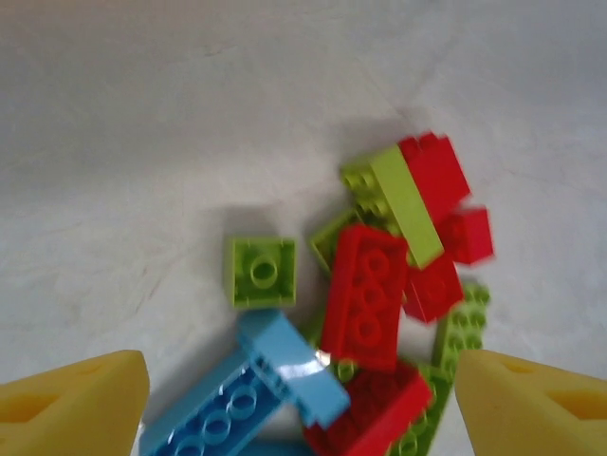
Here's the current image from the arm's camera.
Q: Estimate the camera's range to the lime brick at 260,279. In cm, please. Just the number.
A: 18
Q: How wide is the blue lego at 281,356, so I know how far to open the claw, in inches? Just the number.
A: 1
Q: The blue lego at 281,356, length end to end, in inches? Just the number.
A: 3
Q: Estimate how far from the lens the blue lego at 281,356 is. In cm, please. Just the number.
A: 17
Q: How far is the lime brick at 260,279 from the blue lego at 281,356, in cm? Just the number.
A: 4
